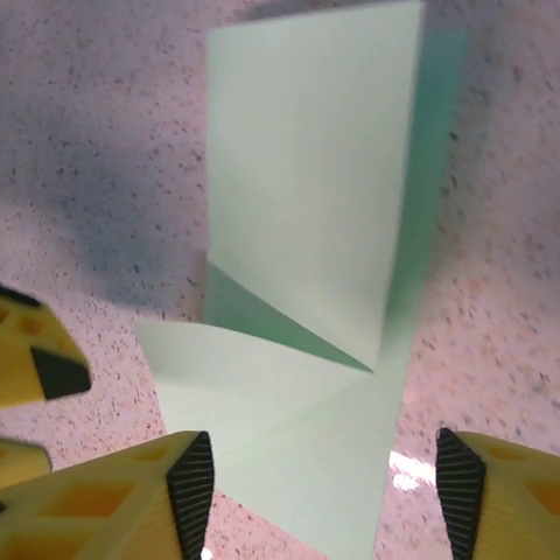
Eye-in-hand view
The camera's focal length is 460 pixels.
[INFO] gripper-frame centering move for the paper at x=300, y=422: 0.9cm to the left, 5.5cm down
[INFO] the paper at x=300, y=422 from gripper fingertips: 8.8cm
